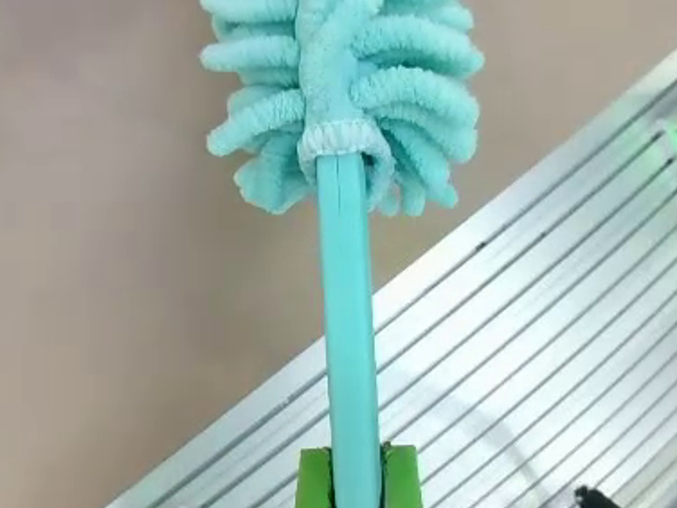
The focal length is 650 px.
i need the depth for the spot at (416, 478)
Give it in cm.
12.8 cm
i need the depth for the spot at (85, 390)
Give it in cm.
37.0 cm
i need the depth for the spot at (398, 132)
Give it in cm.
13.8 cm
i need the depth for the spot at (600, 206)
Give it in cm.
60.2 cm
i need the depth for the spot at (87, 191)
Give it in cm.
35.6 cm
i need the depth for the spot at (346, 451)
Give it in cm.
12.1 cm
